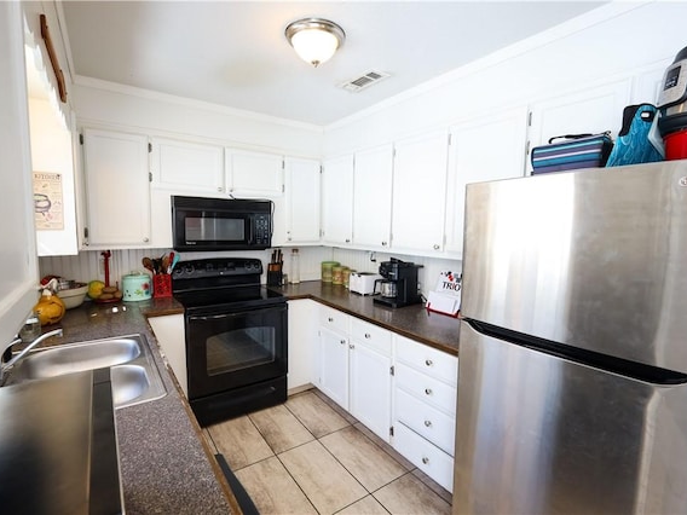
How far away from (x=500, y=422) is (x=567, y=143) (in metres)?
1.12

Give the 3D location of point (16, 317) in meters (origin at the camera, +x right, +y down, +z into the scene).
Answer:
(-0.45, 0.08, 0.49)

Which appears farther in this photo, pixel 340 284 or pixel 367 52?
pixel 340 284

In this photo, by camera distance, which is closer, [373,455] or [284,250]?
[373,455]

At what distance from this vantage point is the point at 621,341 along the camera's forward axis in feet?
3.34

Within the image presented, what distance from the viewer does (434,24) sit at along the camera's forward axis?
5.39 ft

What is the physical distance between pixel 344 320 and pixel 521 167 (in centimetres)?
157

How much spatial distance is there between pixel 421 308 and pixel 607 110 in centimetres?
154

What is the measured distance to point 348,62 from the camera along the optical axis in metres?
2.03

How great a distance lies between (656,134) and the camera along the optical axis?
45.2 inches

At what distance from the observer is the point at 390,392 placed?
2219 millimetres

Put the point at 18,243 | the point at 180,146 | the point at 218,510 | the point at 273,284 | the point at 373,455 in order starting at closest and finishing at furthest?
the point at 18,243
the point at 218,510
the point at 373,455
the point at 180,146
the point at 273,284

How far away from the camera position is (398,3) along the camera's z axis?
1.49 m

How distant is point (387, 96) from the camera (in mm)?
2543

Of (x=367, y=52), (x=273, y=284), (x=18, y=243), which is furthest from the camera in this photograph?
(x=273, y=284)

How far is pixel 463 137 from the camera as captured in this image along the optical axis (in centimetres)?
206

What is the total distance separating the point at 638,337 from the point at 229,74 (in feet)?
8.04

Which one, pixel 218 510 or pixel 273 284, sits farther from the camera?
pixel 273 284

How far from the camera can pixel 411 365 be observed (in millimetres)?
2021

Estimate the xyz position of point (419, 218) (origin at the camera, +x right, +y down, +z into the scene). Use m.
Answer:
(0.52, -0.27, 2.36)

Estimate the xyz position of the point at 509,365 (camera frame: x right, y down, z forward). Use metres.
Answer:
(0.63, 0.41, 1.29)

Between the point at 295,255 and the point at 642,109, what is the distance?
9.20 ft

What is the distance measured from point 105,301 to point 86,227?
534mm
